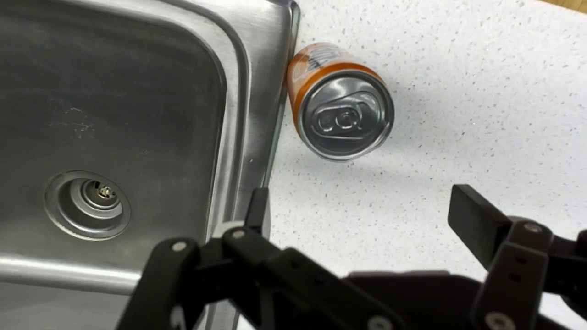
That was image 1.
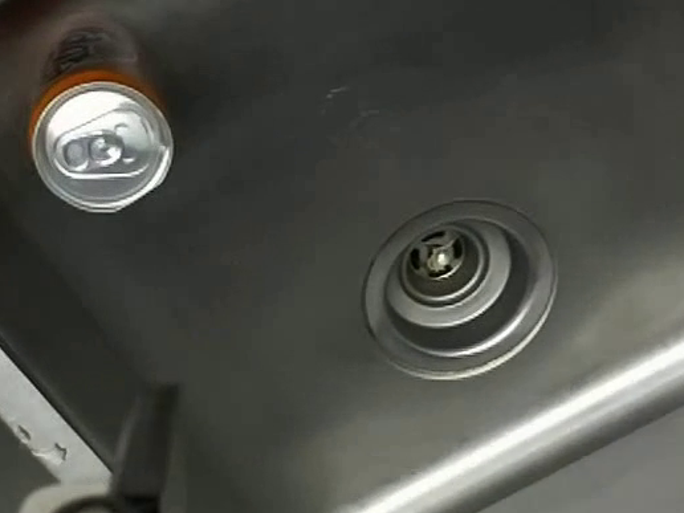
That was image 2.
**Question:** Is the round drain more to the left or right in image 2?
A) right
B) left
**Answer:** A

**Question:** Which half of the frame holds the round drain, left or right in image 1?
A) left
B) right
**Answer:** A

